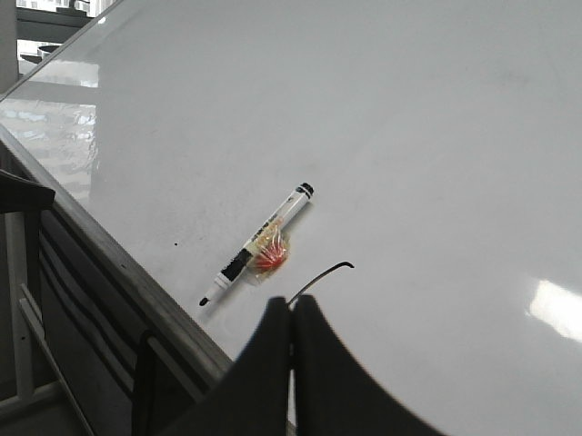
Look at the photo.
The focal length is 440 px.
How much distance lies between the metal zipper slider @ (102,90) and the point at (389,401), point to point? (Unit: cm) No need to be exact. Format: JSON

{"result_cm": null}

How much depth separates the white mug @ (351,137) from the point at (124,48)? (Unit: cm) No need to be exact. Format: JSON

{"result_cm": null}

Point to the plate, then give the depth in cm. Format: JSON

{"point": null, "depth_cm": null}

Along the viewing direction, how far away is the stem? (Unit: cm) No need to be exact. Format: JSON

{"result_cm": 37}

Straight-line distance, the point at (435,124) to the point at (67,172)? (Unit: cm) No need to be exact. Format: JSON

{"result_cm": 47}

What is the direct line distance between the point at (225,210) and the point at (168,300)? (Unit: cm) No need to be exact. Format: JSON

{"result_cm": 10}

